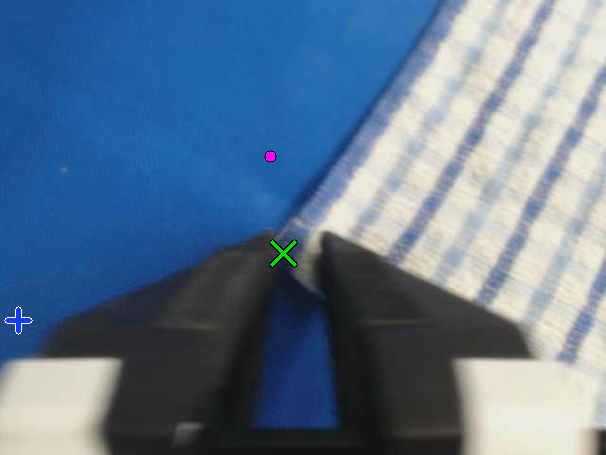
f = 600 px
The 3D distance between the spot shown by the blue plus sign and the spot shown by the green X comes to 0.075 m.
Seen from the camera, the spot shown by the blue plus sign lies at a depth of 0.164 m.
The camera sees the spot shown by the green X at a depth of 0.177 m.
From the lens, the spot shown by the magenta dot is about 0.181 m away.
